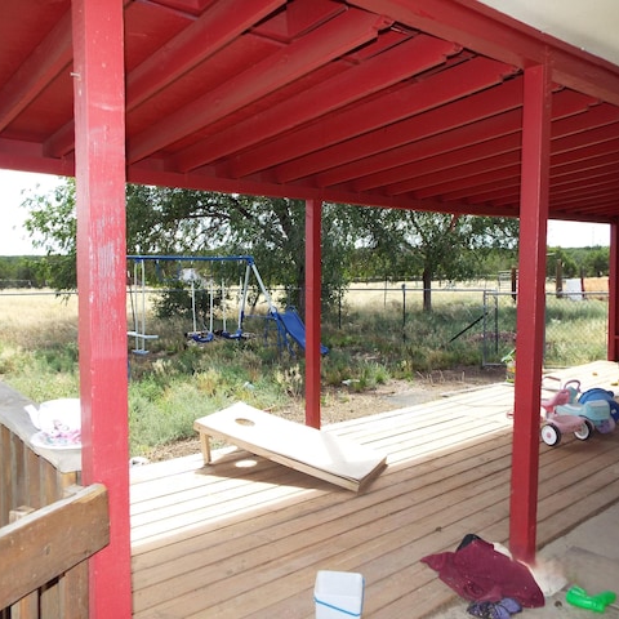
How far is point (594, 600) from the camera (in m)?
2.41
